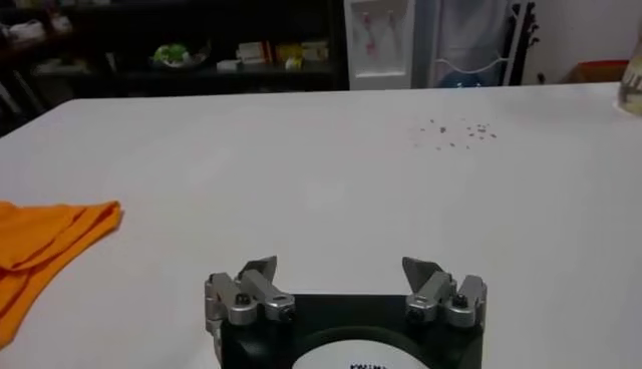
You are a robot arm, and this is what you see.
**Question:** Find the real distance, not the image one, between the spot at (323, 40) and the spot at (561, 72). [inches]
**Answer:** 50.4

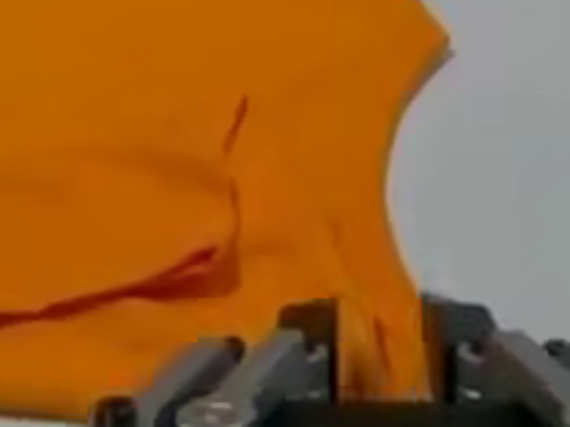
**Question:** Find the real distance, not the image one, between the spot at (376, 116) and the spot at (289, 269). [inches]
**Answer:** 3.1

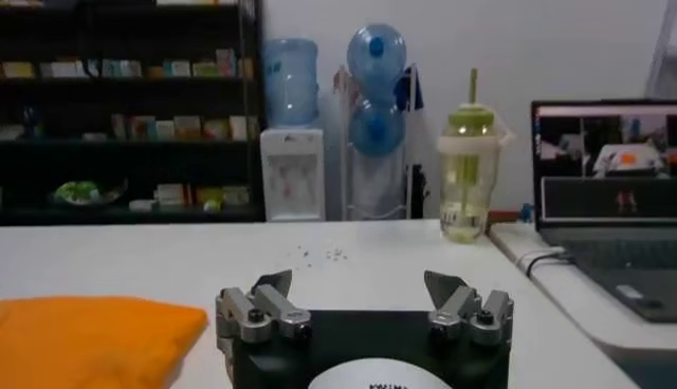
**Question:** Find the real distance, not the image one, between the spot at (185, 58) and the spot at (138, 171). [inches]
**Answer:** 28.5

